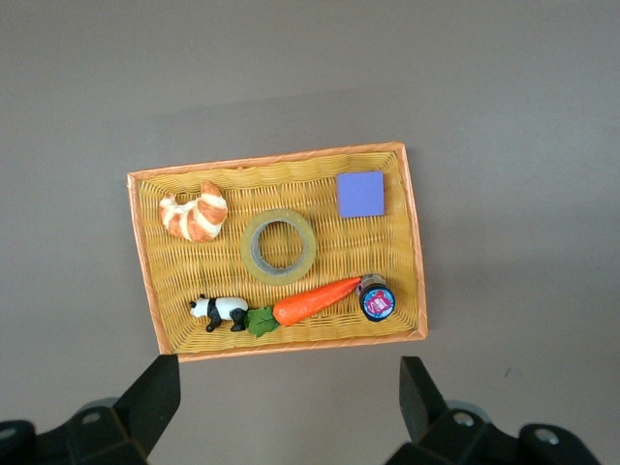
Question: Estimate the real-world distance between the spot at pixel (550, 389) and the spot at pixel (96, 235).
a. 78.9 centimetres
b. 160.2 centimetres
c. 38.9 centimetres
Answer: a

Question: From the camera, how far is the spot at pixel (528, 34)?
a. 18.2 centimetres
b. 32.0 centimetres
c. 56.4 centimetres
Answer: c

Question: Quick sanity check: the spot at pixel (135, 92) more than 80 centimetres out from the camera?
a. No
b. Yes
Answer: a

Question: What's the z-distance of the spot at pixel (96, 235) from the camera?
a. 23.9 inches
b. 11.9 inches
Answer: a

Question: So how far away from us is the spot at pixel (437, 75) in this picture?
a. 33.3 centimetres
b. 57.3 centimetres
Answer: b

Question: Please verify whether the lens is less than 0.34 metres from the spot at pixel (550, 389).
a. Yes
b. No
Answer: b

